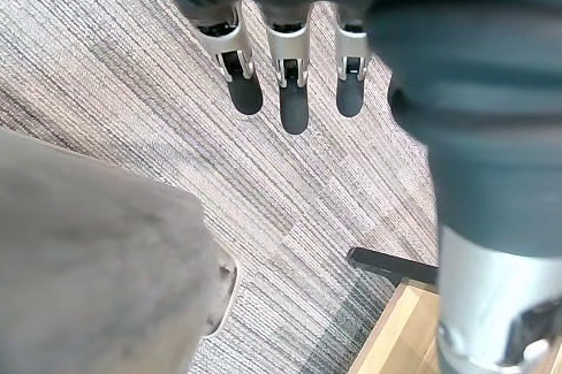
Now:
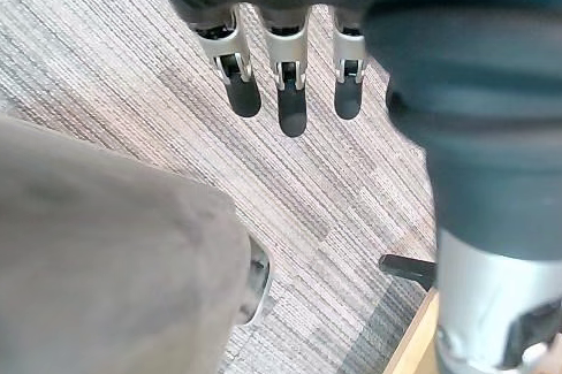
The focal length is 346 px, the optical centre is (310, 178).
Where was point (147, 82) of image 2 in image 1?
[77, 56]
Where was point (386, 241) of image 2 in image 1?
[355, 233]
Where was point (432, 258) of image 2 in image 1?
[403, 250]
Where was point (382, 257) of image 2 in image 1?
[351, 250]
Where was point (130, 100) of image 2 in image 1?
[56, 77]
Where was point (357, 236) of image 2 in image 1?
[325, 228]
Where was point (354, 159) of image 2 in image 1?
[322, 146]
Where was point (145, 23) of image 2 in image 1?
out of view
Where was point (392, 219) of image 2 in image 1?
[362, 209]
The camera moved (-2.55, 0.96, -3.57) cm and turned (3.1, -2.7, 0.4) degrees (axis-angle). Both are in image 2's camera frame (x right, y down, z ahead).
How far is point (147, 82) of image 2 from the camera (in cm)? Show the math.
Match in image 1: (77, 56)
Lens distortion: small
With the camera's turn undone = (77, 56) rotated by (-3.1, 2.7, -0.4) degrees = (103, 81)
Parallax in x = 103 - 147 = -44 px
Pixels from centre = 103 - 310 = -207 px
Depth = (focal length * move right - pixels from centre * move ahead) / parallax = (346 * (-2.55) - (-207) * (-3.57)) / (-44) = (-882.3 - 738.99) / (-44) = -1621.29 / (-44) = 36.8 cm
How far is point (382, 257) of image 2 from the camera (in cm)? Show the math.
Match in image 1: (351, 250)
Lens distortion: small
With the camera's turn undone = (351, 250) rotated by (-3.1, 2.7, -0.4) degrees = (369, 270)
Parallax in x = 369 - 382 = -13 px
Pixels from centre = 369 - 310 = 59 px
Depth = (focal length * move right - pixels from centre * move ahead) / parallax = (346 * (-2.55) - 59 * (-3.57)) / (-13) = (-882.3 - (-210.63)) / (-13) = -671.67 / (-13) = 51.7 cm
